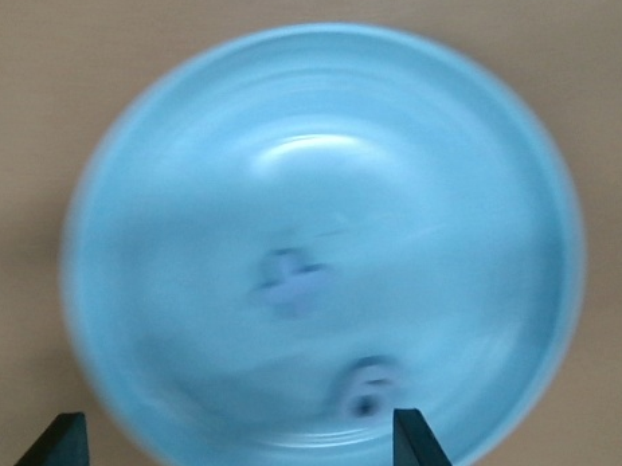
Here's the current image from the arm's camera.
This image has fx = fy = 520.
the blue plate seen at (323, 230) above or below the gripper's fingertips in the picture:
above
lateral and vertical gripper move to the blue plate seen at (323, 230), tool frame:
right 0.031 m / up 0.054 m
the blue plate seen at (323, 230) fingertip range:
0.085 m
